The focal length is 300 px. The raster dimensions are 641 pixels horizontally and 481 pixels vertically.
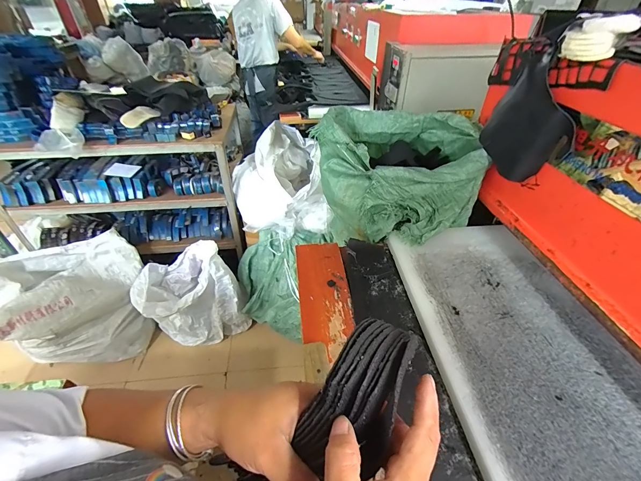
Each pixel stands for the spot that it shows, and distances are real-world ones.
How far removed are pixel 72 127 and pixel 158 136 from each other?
0.295m

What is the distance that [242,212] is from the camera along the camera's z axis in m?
1.612

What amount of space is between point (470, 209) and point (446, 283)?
262mm

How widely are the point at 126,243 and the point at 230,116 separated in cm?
81.3

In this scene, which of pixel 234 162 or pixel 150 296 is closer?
pixel 150 296

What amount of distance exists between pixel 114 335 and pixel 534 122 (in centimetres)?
184.2

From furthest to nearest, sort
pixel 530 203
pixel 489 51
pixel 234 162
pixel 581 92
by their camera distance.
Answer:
pixel 234 162 → pixel 489 51 → pixel 530 203 → pixel 581 92

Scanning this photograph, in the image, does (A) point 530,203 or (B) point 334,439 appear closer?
(B) point 334,439

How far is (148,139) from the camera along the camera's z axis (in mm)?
1274

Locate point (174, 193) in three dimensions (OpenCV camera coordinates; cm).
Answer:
(-70.6, -22.7, 145.6)

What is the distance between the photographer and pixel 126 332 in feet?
5.017

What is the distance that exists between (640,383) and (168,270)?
66.22 inches

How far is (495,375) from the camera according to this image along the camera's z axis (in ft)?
1.667

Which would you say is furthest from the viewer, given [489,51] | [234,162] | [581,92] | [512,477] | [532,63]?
[234,162]

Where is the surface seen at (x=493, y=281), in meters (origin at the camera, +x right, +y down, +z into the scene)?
(0.381, 0.090, 0.665)

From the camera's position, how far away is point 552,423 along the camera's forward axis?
45.0 centimetres

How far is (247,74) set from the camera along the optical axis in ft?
7.535

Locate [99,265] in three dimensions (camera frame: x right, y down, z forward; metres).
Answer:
(-1.065, 0.120, 1.455)

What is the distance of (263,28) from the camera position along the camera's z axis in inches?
79.51

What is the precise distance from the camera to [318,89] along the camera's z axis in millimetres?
1855

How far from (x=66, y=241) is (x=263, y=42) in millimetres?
1809

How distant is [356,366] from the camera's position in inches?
9.48

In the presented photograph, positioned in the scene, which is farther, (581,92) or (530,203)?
(530,203)
